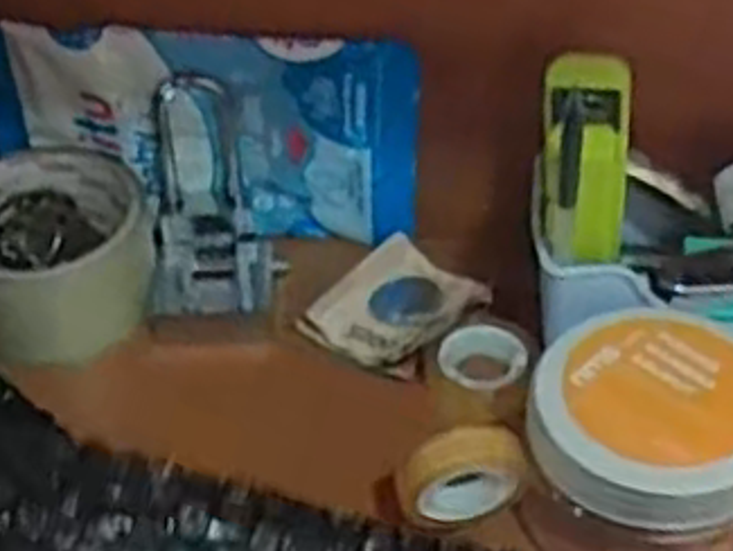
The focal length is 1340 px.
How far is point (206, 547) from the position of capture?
1.167 ft

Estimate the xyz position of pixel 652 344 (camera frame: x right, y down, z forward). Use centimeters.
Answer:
(10.2, 2.4, 47.4)

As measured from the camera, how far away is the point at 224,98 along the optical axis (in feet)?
1.83

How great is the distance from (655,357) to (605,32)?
0.494 feet

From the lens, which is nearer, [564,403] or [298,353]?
[564,403]

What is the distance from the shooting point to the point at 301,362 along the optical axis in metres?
0.56

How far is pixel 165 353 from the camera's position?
1.847 feet

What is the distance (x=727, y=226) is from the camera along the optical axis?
0.53 metres

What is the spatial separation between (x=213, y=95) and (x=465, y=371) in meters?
0.15

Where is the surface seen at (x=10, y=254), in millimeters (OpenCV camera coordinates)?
(-150, -9, 573)

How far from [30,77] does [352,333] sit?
0.552 ft

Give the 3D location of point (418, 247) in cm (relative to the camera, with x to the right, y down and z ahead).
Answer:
(2.3, -1.2, 59.4)

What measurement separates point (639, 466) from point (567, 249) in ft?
0.30

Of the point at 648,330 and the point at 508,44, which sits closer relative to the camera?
the point at 648,330

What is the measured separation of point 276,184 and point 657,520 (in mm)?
241

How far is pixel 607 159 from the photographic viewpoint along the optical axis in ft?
1.56

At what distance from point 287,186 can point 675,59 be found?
0.572 feet

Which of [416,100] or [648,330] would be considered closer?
[648,330]

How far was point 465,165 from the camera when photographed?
579 mm

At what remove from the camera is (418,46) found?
1.806 ft

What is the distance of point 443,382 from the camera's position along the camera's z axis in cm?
54.1
